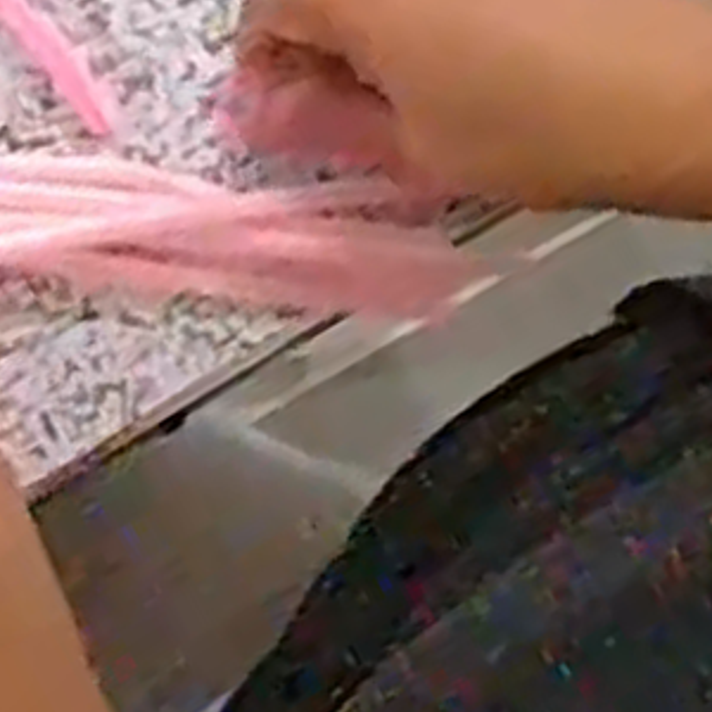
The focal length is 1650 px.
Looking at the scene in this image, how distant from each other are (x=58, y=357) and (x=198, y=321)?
0.039m

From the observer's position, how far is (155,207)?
44.8cm

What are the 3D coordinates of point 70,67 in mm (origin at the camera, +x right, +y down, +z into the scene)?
(-80, -81, 457)

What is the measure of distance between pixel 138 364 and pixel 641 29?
0.539ft

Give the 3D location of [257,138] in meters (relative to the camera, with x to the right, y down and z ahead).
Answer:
(-0.027, -0.060, 0.454)

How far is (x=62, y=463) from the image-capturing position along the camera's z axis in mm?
450

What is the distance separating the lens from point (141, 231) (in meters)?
0.448

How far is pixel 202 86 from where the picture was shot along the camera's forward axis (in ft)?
1.502

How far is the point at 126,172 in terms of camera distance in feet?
1.482

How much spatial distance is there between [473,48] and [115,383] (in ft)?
0.461

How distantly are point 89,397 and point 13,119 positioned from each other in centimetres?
8.1

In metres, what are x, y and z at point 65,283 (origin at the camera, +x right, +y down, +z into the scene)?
(-0.079, -0.020, 0.452)

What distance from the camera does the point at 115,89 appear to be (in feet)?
1.503

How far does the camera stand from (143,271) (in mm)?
451

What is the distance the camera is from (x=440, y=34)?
381mm

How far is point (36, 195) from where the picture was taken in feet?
1.472
